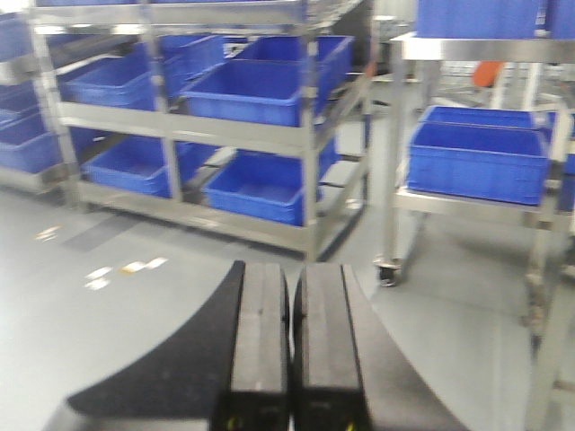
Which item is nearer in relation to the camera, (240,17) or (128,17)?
(240,17)

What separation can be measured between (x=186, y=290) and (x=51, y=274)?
1.885ft

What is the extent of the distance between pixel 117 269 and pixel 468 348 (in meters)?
1.299

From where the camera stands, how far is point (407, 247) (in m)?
1.851

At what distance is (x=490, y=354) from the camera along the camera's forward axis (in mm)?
1303

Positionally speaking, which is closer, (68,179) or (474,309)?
(474,309)

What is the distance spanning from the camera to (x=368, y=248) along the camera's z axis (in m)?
1.866

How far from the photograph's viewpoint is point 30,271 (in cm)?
179.4

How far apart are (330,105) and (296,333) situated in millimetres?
1713

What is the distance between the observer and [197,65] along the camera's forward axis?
7.481 feet

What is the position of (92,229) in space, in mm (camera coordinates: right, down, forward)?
(-877, 154, 2116)

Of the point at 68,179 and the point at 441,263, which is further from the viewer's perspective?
the point at 68,179

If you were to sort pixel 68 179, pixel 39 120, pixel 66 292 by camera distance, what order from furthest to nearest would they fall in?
pixel 39 120 > pixel 68 179 > pixel 66 292

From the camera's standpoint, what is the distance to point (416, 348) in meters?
1.335

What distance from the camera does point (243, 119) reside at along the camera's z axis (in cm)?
162.1

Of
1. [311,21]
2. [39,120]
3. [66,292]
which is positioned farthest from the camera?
[39,120]

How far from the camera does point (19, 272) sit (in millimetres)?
1797

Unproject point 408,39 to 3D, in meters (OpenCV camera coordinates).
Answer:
(0.361, -0.438, 1.240)

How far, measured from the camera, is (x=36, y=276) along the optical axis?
176.5cm

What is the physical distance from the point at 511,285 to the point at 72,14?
6.485 feet

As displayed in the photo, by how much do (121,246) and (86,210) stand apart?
453mm

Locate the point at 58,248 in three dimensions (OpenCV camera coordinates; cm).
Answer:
(-95.6, 22.5, 196.0)

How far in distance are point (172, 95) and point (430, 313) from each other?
127.4 cm
